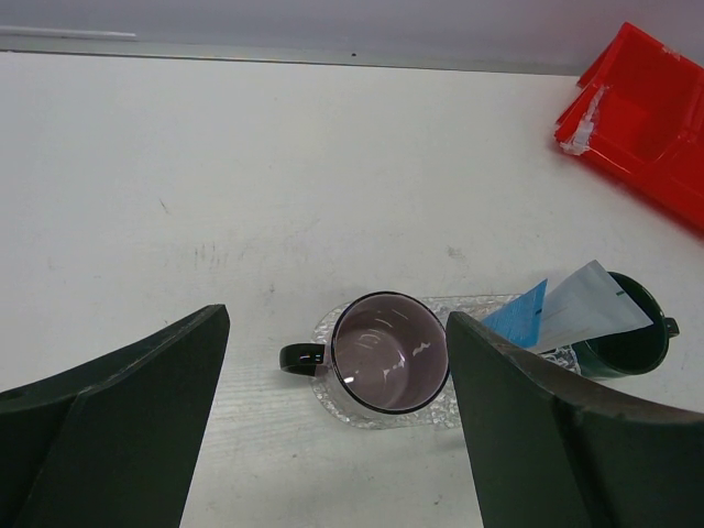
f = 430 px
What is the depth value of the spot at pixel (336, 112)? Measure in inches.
The depth is 19.6 inches.
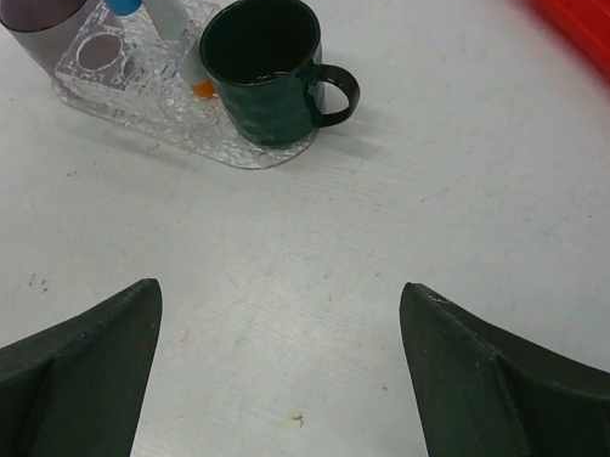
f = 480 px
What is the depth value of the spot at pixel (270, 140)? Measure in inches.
The depth is 15.3 inches.
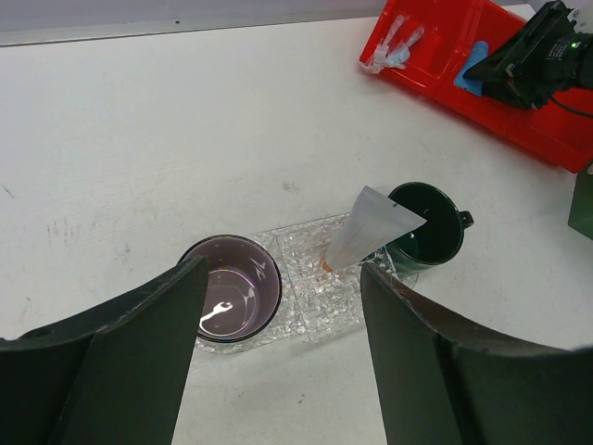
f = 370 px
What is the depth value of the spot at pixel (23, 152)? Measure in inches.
The depth is 15.1 inches.
